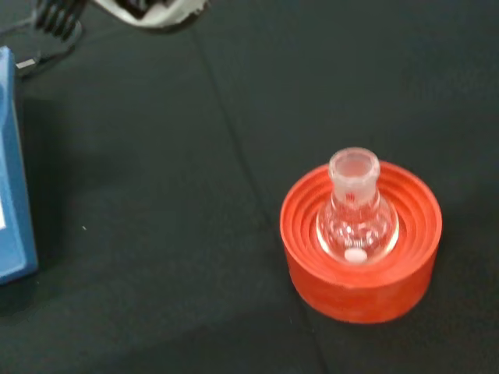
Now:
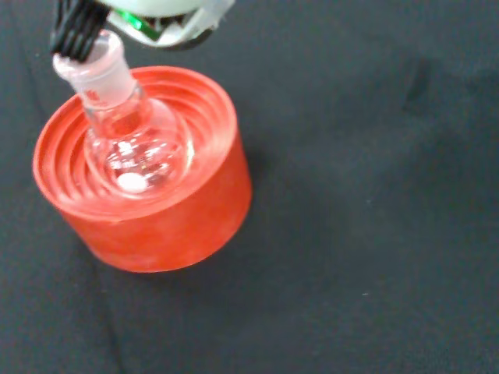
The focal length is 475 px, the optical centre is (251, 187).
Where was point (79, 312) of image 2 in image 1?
[296, 343]
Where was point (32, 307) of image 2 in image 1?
[259, 332]
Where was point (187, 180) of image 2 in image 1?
[395, 259]
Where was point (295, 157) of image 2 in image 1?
[469, 243]
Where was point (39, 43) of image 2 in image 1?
[242, 106]
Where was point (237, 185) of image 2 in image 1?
[431, 267]
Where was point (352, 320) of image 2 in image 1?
out of view
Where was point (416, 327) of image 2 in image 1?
out of view
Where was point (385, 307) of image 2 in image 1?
out of view
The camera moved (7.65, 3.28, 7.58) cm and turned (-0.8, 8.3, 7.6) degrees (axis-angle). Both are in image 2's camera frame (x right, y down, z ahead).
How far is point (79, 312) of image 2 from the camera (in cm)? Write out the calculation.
Same point in image 1: (296, 343)
Lens distortion: small
Without the rotation = (296, 343) rotated by (0.8, -8.3, -7.6) degrees = (247, 332)
Disparity in x = 247 - 79 = 168 px
Pixels from centre = 247 - 251 = -4 px
Depth = (focal length · move right - pixels from centre · move ahead) / disparity = (475 · 7.65 - (-4) · 7.58) / 168 = (3633.75 - (-30.32)) / 168 = 3664.07 / 168 = 21.8 cm
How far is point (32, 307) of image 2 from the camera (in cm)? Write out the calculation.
Same point in image 1: (259, 332)
Lens distortion: small
Without the rotation = (259, 332) rotated by (0.8, -8.3, -7.6) degrees = (209, 328)
Disparity in x = 209 - 32 = 177 px
Pixels from centre = 209 - 251 = -42 px
Depth = (focal length · move right - pixels from centre · move ahead) / disparity = (475 · 7.65 - (-42) · 7.58) / 177 = (3633.75 - (-318.36)) / 177 = 3952.11 / 177 = 22.3 cm
